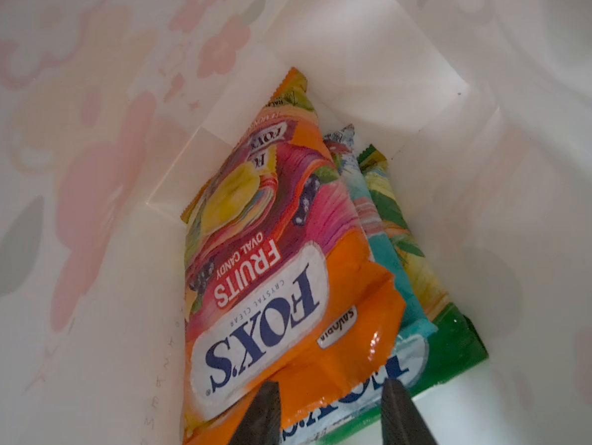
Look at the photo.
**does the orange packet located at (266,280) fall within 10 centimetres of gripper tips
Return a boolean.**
true

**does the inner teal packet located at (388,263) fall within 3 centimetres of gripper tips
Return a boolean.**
false

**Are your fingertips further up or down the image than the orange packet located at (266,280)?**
down

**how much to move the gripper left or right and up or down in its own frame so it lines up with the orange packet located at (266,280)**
left: 3.0 centimetres, down: 2.1 centimetres

